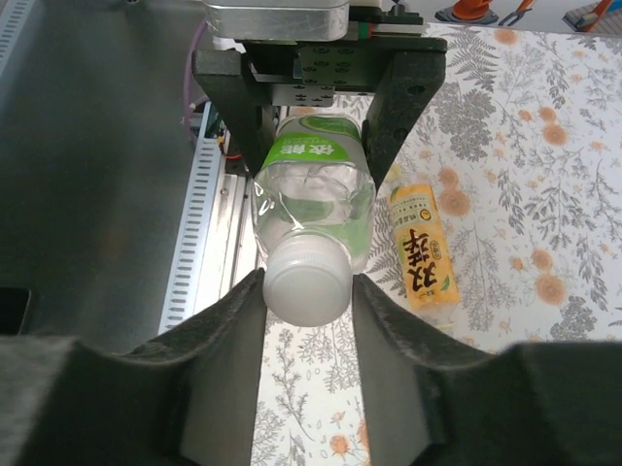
Measured only along the gripper's pointing direction, how far away from the fingertips is the yellow label seen at 422,247 in inches? Number only.
8.2
Fingertips to the cap: how far in inches? Number only.
0.7
is the yellow label seen at 422,247 more right than the gripper fingers
yes
Would the hand remain short of the green label seen at 296,146 following a 1.7 inches forward move along its axis?
yes
